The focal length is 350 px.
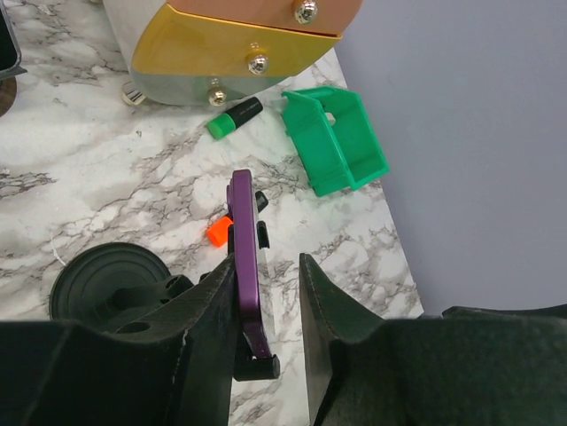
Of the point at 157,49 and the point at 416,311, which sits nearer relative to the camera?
the point at 157,49

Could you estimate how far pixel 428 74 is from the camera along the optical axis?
2.065 ft

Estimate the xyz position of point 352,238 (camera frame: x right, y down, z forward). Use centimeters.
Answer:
(11.5, 3.6, 60.7)

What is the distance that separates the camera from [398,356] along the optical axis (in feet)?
0.104

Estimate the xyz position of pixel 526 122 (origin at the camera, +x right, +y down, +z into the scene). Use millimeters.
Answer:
(382, -151, 546)

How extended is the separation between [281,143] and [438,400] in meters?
0.531

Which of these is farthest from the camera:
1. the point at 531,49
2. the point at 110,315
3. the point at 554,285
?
the point at 554,285

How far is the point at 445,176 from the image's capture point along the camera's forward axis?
651mm

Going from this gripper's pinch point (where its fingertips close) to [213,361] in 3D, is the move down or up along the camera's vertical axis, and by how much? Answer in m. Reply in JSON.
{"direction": "down", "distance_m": 0.019}

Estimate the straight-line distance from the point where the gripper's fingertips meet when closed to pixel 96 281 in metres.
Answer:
0.246

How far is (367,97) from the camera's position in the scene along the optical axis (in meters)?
0.720

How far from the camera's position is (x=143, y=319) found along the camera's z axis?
80 mm

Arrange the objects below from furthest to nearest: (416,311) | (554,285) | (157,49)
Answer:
1. (416,311)
2. (554,285)
3. (157,49)

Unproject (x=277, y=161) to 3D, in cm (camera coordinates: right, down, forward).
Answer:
(-1.3, -8.4, 53.0)

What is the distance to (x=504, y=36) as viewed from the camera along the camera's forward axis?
0.540 m

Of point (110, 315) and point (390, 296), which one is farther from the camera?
point (390, 296)

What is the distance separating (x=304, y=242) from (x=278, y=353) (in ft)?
0.536

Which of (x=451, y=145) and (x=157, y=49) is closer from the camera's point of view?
(x=157, y=49)

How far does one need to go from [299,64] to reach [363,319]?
0.395 metres

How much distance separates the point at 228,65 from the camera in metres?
0.350

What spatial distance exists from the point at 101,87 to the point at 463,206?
0.606m

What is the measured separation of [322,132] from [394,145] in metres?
0.257

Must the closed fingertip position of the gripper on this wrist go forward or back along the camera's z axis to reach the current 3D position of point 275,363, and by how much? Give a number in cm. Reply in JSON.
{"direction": "forward", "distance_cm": 2.6}

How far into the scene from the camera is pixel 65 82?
35.5 cm

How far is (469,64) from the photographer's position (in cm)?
58.1

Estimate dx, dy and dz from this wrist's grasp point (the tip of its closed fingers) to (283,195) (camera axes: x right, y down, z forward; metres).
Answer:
(0.003, -0.051, 0.374)

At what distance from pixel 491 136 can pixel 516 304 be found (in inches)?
11.99
